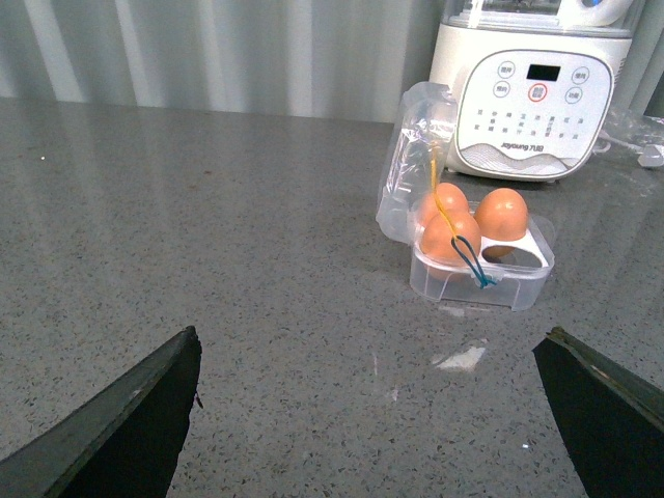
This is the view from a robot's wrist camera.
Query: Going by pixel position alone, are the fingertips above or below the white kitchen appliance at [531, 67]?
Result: In the image, the fingertips are below the white kitchen appliance at [531, 67].
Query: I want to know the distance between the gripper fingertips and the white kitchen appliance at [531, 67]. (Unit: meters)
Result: Estimated at 0.437 m.
